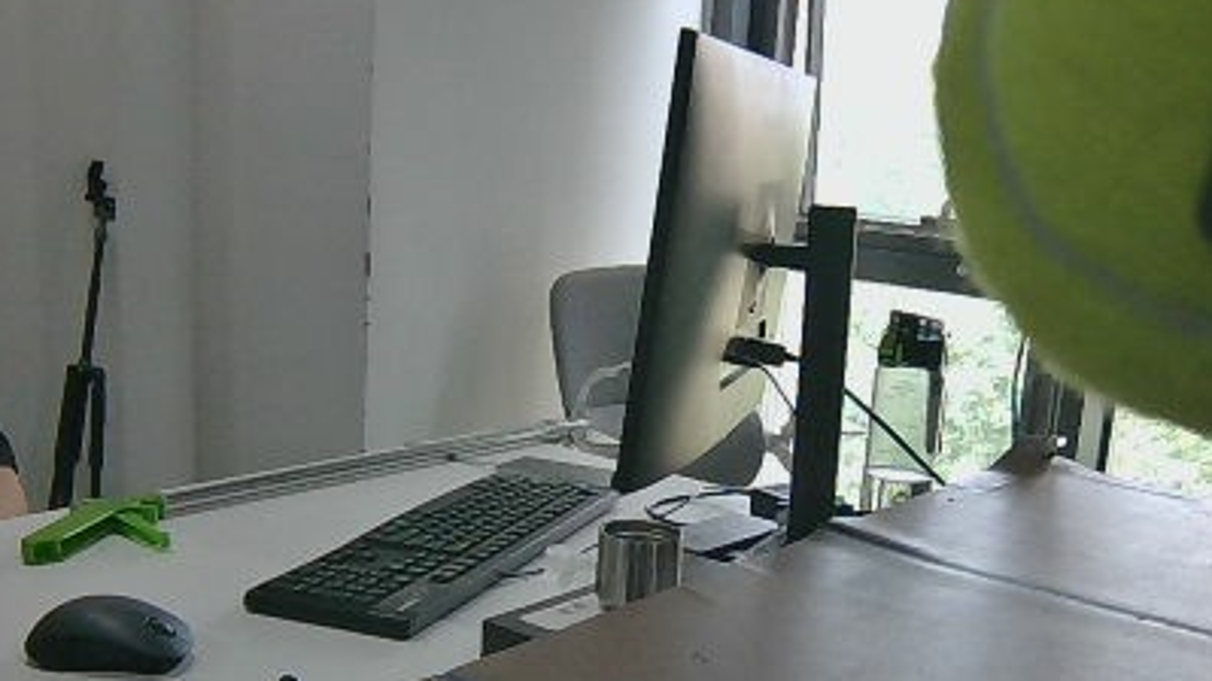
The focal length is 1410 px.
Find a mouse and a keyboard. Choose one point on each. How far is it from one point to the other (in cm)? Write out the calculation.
Mouse: pixel (92, 633), depth: about 95.6 cm
Keyboard: pixel (396, 579), depth: about 113.4 cm
Offset in the image plane: about 16.4 cm
Depth offset = 113.4 - 95.6 = 17.8 cm
Total distance = sqrt(offset in the image plane^2 + depth offset^2) = sqrt(16.4^2 + 17.8^2) = 24.2 cm
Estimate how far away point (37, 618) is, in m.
1.04
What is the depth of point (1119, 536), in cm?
113.5
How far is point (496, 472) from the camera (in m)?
1.50
